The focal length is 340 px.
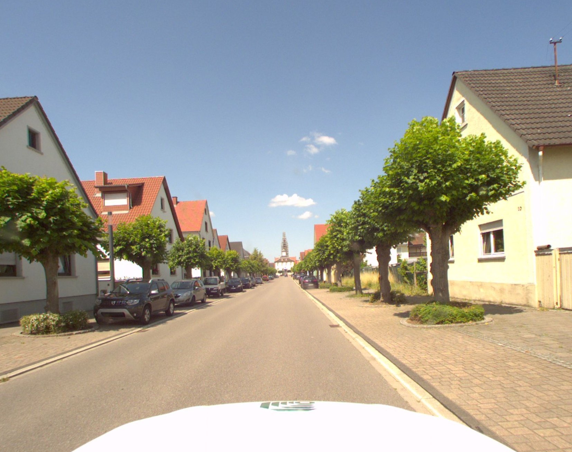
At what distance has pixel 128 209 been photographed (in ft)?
87.5

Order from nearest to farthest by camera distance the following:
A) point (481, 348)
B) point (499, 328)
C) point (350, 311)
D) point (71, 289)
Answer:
point (481, 348)
point (499, 328)
point (350, 311)
point (71, 289)

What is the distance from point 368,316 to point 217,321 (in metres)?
5.19

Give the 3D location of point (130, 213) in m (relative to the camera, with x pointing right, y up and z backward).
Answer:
(-12.12, 0.85, -26.39)

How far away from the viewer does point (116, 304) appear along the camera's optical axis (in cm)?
1132

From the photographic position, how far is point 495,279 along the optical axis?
12.0 m

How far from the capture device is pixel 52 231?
9947 mm

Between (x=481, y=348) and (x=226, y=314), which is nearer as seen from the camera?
(x=481, y=348)

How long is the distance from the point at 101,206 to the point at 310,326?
2315 centimetres

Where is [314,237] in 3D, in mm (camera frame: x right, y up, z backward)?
(6597, -2846, -80202)

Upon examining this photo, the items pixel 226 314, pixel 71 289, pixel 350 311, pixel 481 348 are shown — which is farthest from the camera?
pixel 71 289

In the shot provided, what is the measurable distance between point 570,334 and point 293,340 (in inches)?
215

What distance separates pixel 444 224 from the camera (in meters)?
9.03

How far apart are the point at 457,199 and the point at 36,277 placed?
16075mm

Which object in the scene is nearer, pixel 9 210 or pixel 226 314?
pixel 9 210

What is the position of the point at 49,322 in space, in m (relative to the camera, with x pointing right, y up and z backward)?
(-7.10, -2.86, -9.69)

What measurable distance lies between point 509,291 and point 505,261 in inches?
39.3

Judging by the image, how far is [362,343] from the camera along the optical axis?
717cm

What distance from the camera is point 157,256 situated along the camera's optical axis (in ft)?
55.0

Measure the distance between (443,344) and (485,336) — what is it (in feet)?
3.83

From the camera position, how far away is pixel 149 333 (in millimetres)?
9895

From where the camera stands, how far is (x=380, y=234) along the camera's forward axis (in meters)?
12.1

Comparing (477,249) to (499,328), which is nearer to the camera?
(499,328)
